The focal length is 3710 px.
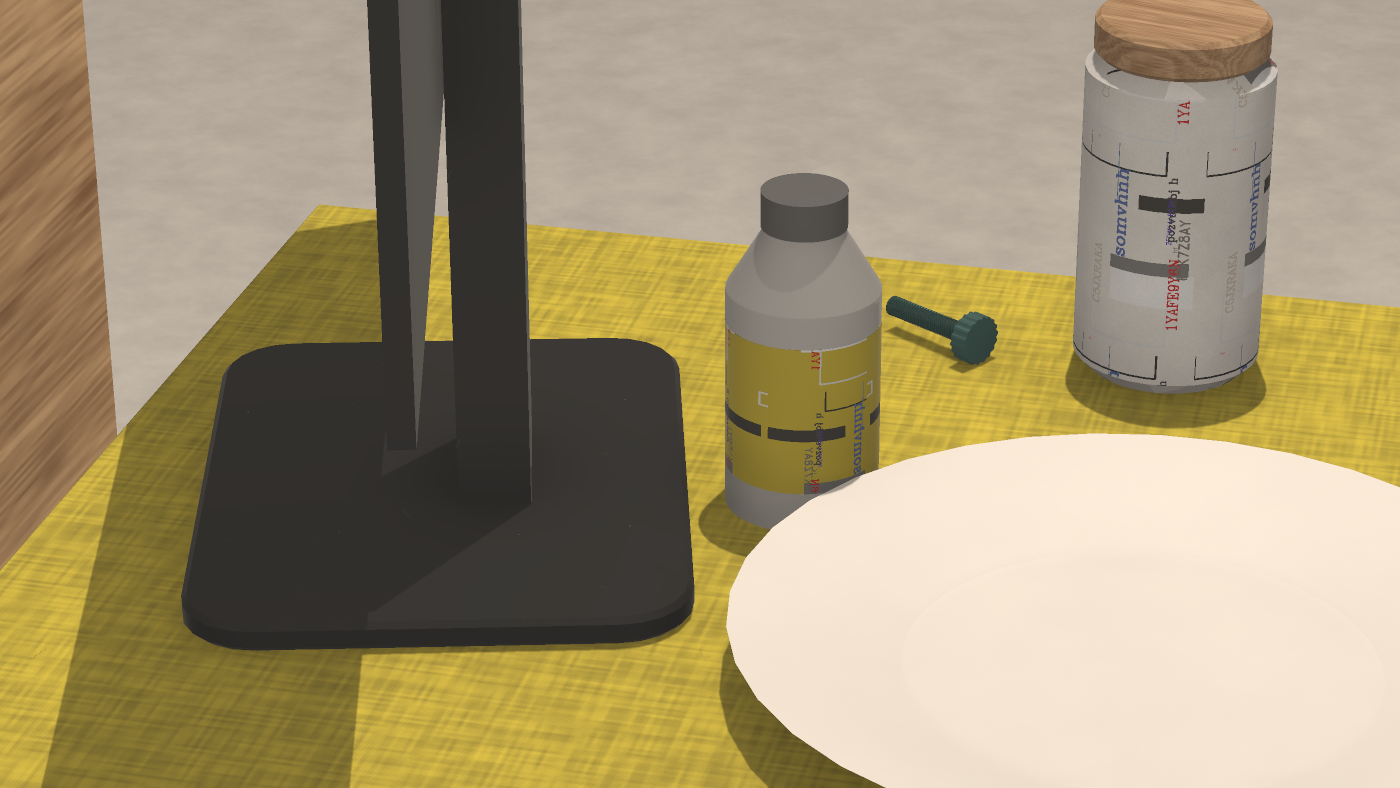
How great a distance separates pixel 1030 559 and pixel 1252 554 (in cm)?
7.5

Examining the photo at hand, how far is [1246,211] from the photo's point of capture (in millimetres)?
1353

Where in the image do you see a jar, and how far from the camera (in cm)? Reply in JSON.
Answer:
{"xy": [1174, 192], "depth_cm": 134.0}

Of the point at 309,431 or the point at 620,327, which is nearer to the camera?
the point at 309,431

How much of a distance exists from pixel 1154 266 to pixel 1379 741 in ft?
0.865

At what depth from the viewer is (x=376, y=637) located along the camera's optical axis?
120.8cm

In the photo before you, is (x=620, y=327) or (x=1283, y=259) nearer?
(x=620, y=327)

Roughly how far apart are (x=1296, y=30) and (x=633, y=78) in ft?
2.428

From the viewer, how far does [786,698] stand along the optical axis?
45.09 inches

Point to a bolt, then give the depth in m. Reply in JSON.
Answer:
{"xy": [962, 332], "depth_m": 1.396}

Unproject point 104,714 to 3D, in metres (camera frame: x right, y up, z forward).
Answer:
(-0.189, -0.101, 1.174)

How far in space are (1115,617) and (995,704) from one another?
0.232 ft

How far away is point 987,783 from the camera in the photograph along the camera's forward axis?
43.90 inches

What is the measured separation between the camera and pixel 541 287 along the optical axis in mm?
1471

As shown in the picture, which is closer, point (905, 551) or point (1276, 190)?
point (905, 551)

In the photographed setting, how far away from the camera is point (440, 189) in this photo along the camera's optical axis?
3.676 metres

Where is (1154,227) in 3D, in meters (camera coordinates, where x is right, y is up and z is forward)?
(0.165, 0.061, 1.348)

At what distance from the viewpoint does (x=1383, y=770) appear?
1.121 metres

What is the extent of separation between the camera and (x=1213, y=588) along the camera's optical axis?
1.238m
